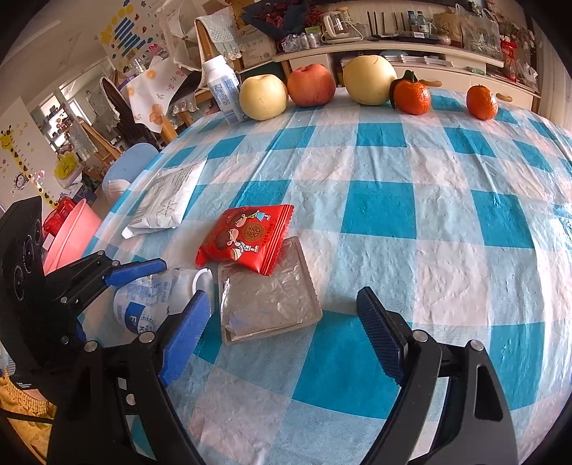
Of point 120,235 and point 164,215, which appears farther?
point 120,235

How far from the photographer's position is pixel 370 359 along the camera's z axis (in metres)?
0.096

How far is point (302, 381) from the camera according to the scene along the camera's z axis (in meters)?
0.100

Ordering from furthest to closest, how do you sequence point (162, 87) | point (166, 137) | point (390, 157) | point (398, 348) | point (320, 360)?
1. point (166, 137)
2. point (162, 87)
3. point (390, 157)
4. point (320, 360)
5. point (398, 348)

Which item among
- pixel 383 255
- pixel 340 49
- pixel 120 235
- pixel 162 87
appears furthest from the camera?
pixel 162 87

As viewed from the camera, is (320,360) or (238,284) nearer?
(320,360)

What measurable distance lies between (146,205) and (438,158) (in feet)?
1.091

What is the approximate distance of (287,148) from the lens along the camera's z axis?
9.60 inches

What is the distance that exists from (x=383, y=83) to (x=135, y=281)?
14.00 inches

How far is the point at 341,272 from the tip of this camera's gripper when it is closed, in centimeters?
3.8

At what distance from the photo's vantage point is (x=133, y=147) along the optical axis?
619 millimetres

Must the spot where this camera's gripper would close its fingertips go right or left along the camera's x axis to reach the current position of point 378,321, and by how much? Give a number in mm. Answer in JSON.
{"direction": "right", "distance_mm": 41}

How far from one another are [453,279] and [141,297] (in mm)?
221

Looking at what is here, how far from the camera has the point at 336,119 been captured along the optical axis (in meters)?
0.256

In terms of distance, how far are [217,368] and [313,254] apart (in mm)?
101

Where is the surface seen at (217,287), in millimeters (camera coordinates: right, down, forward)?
(-48, 40, 155)

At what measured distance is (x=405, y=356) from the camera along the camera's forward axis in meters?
0.061

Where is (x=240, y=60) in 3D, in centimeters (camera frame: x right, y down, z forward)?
(-30.2, -124.1, 118.8)

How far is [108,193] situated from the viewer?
0.445 m

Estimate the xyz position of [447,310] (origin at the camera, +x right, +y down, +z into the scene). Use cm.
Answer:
(9.5, 4.4, 9.4)

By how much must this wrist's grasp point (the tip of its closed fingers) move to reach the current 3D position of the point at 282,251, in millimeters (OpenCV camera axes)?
(-1, -25, 16)

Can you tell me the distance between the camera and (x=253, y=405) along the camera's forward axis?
9.7 cm

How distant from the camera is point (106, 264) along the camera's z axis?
0.475 feet

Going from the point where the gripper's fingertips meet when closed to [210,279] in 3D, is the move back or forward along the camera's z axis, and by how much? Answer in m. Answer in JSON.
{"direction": "forward", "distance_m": 0.021}

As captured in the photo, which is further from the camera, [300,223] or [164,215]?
[164,215]

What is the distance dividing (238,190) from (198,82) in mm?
1457

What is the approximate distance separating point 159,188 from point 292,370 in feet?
0.891
